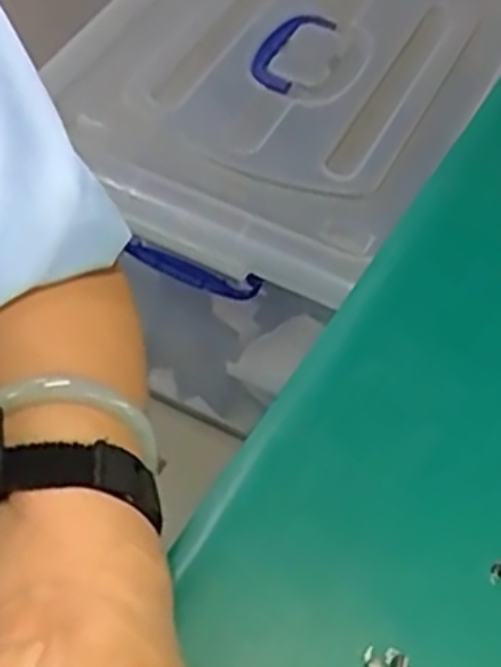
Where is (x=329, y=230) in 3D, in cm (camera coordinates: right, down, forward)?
(7.8, -10.2, 94.6)

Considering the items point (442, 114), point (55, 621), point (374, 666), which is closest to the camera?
point (55, 621)

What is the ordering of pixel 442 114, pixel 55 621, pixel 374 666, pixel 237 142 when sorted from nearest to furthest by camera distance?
pixel 55 621 → pixel 374 666 → pixel 237 142 → pixel 442 114

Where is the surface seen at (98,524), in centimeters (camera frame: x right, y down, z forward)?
(-4.4, 5.5, 26.7)

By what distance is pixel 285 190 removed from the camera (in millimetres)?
973

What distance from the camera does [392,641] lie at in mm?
317

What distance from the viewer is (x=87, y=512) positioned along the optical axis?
0.270 metres

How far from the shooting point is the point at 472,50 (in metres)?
1.200

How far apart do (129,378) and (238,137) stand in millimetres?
746

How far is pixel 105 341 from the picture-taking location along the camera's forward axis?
33.1 cm

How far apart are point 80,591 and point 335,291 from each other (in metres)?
0.668

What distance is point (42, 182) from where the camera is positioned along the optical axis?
0.323 metres

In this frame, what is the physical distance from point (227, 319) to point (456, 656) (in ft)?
3.006

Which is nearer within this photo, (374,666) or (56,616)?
(56,616)

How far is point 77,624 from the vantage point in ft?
0.772

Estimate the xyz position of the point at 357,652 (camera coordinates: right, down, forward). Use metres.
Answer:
(0.036, 0.108, 0.314)

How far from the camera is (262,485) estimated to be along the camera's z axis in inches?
13.94

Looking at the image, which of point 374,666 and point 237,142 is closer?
point 374,666

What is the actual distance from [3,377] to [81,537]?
0.241ft

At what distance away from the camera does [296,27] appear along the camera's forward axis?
112.8 cm

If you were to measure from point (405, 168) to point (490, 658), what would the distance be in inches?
39.49
